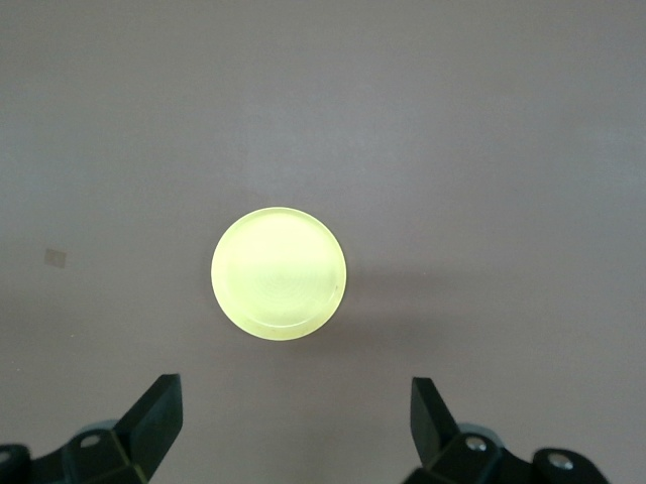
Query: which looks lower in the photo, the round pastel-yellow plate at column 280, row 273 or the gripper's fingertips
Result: The gripper's fingertips.
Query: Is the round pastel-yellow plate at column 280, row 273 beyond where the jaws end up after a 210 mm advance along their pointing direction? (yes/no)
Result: Yes.
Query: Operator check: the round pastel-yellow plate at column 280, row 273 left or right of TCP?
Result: left
